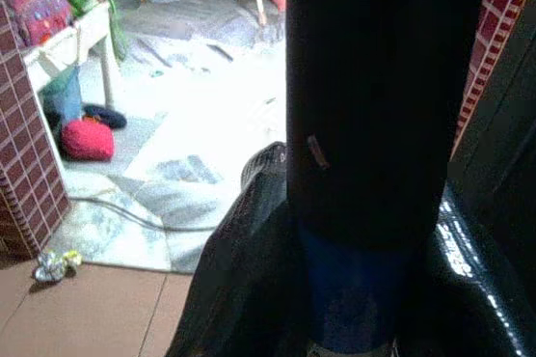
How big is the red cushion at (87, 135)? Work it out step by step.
Physical span: about 12.3 cm
Edges: (87, 121), (87, 159)
Span in the image = 159 - 121 = 38 px
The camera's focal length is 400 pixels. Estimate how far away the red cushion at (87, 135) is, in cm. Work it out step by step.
Depth = focal length * physical span / span in the image = 400 * 12.3 / 38 = 129.5 cm
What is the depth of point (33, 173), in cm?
89.6
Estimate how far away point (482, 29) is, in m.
0.64
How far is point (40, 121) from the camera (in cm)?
90.0
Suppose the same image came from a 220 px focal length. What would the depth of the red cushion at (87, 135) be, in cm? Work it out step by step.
Depth = focal length * physical span / span in the image = 220 * 12.3 / 38 = 71.2 cm
